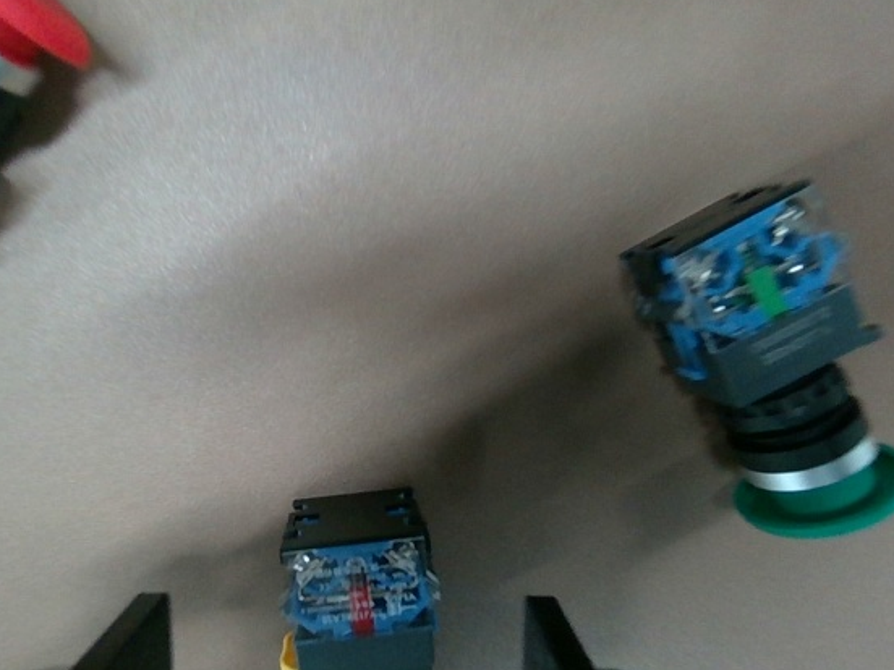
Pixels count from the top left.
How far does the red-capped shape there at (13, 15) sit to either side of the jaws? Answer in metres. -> left by 0.058 meters
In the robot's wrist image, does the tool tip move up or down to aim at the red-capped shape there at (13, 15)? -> up
